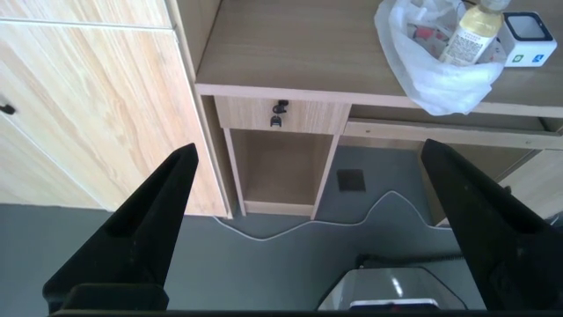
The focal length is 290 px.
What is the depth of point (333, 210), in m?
1.195
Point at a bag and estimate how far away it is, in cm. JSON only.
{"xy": [446, 87], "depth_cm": 51.9}
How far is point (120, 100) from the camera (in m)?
0.613
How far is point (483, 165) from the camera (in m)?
0.910
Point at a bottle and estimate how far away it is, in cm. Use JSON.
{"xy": [481, 21], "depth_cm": 48.6}
